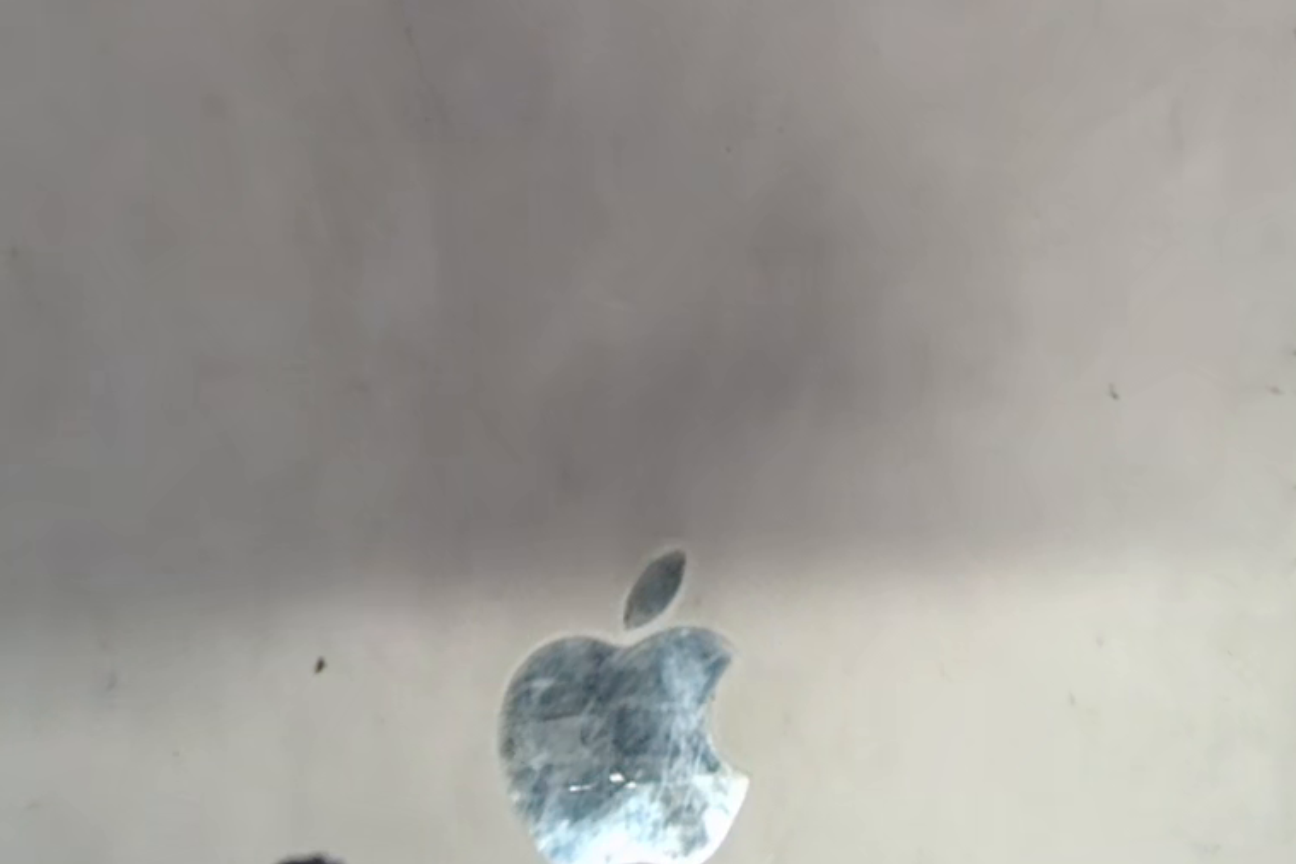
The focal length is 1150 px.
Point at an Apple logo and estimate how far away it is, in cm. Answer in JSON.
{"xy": [627, 745], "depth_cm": 14.7}
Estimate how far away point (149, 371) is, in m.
0.134
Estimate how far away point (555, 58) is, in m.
0.140
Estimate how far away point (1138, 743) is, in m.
0.160
